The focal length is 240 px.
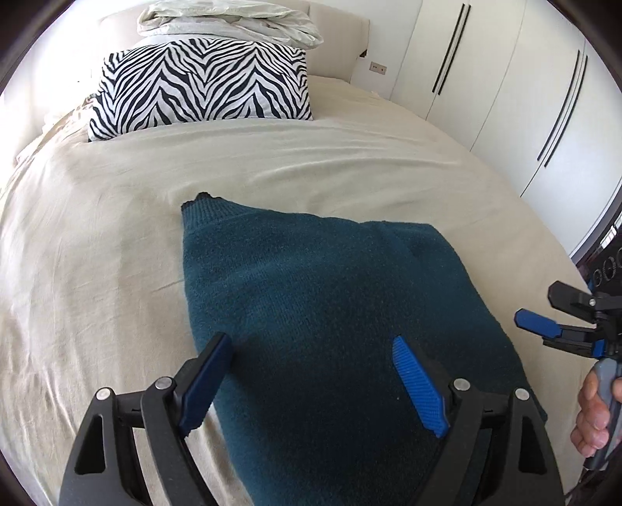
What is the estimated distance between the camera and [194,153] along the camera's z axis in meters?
0.302

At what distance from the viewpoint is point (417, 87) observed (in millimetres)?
1418

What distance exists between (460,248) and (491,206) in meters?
0.239

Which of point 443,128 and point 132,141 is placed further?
point 443,128

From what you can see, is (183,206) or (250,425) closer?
(250,425)

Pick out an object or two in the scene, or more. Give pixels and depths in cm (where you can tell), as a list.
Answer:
- dark teal knit sweater [331, 292]: 14.9 cm
- zebra-striped pillow [202, 85]: 37.5 cm
- beige bed sheet [97, 253]

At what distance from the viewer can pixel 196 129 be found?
1.215 ft

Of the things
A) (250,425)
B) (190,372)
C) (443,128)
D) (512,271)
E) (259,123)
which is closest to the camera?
(190,372)

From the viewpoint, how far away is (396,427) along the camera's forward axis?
10.6cm

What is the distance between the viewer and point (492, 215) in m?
0.357

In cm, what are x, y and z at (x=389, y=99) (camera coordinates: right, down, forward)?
(73.3, -155.8, 172.3)

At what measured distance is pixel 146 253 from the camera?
17.9 centimetres

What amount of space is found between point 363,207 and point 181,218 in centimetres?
20.7

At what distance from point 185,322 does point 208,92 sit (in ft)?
1.659

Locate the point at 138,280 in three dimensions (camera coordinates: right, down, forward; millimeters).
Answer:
(-143, 10, 162)

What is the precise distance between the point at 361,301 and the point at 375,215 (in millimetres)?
156

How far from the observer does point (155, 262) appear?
176 millimetres

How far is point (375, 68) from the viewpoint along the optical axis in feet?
4.777
